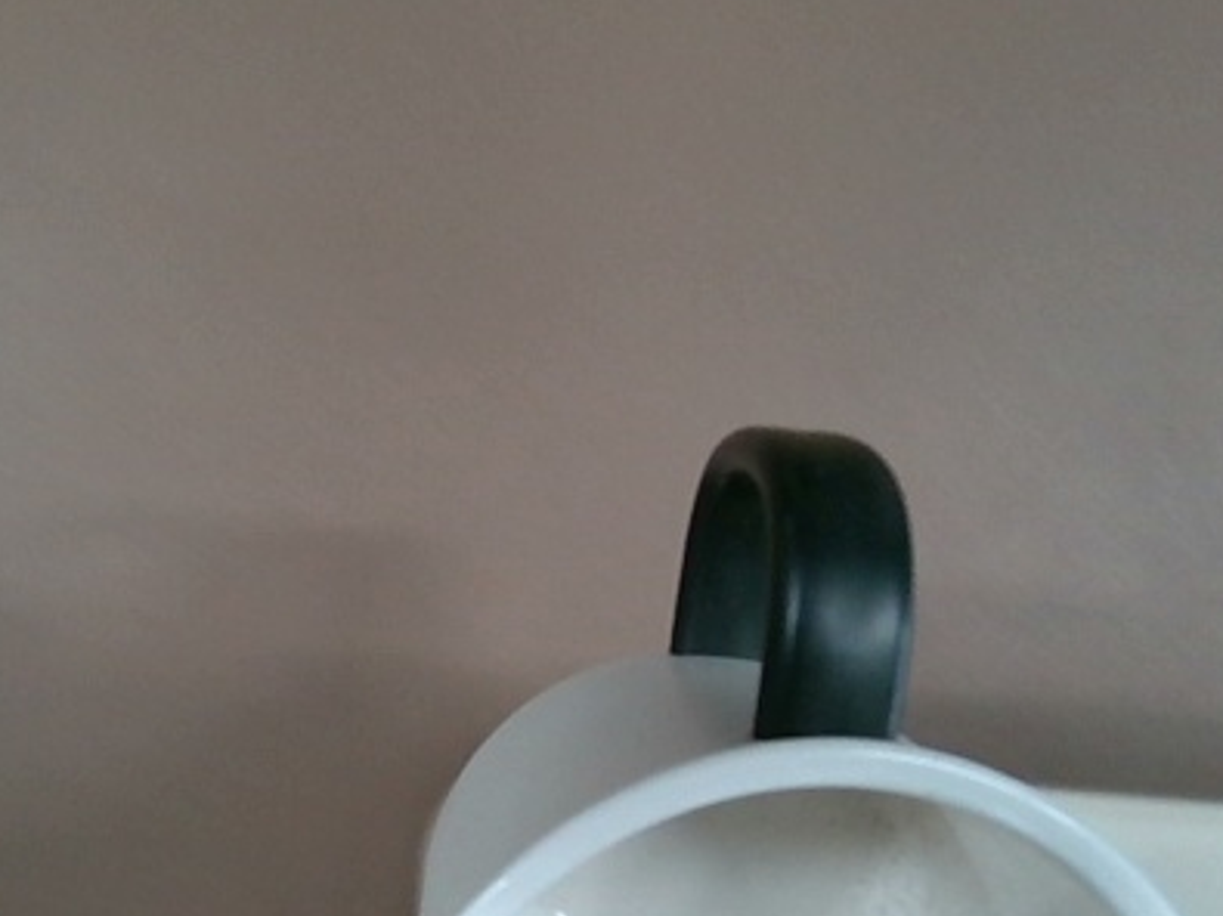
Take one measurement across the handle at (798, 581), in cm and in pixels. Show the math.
Physical span ~ 3.4 cm
Opposite edges: (779, 738), (817, 434)
Span in the image = sqrt((817 - 779)**2 + (738 - 434)**2) = 306 px
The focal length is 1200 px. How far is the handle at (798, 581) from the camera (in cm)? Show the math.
Distance from the camera = focal length * physical span / span in the image = 1200 * 3.4 / 306 = 13.3 cm
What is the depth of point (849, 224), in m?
0.31
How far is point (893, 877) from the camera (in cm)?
18.5
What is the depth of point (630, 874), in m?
0.19
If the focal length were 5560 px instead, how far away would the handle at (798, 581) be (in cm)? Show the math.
Distance from the camera = focal length * physical span / span in the image = 5560 * 3.4 / 306 = 61.8 cm
